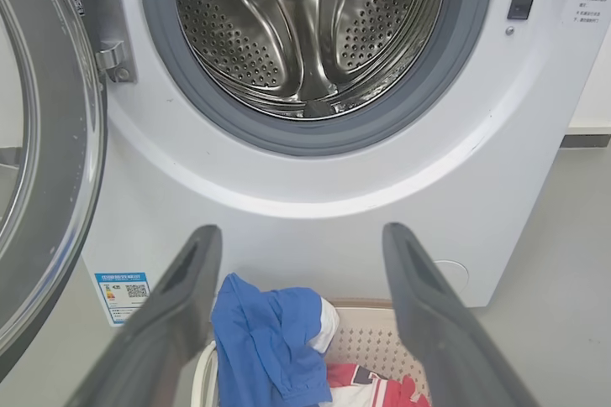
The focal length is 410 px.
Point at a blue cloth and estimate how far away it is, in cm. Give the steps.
Location: (271, 368)
Edges: (217, 380), (325, 370)
Apparent size = √((325 - 217)² + (380 - 370)²) = 108 px
Physical size ≈ 12.4 cm
Depth = focal length · physical size / apparent size = 410 · 12.4 / 108 = 47.1 cm
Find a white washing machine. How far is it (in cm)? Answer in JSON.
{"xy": [398, 87], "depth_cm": 48.2}
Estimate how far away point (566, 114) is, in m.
0.476
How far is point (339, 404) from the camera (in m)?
0.482
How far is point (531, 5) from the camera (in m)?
0.416
